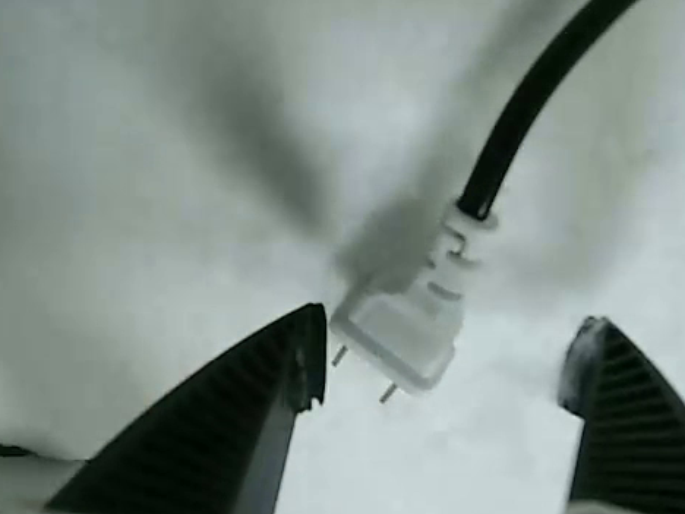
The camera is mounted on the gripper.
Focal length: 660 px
Which is nearest the camera out of point x=30, y=360 and the white two-prong plug at x=400, y=330? white two-prong plug at x=400, y=330
distance camera the table at x=104, y=68
I need it in centimetres. Digits only. 11.4
Estimate how far from the lens point x=387, y=321 is. I need it in centimetres. Digits only. 12.4
For this image, determine the depth of point x=436, y=135. I need it in centimetres. Digits only. 10.9
Distance of point x=602, y=438 from the lens, in centimetres? Digits only. 9.4
At what distance from the camera does point x=98, y=54 appear, in centimetres? Digits only. 11.3
Find the distance between point x=110, y=255 and the camera. I need it in centimetres. Digits only. 14.3
What's the distance from my viewpoint to point x=515, y=355, in centimetres? Digits only. 13.6
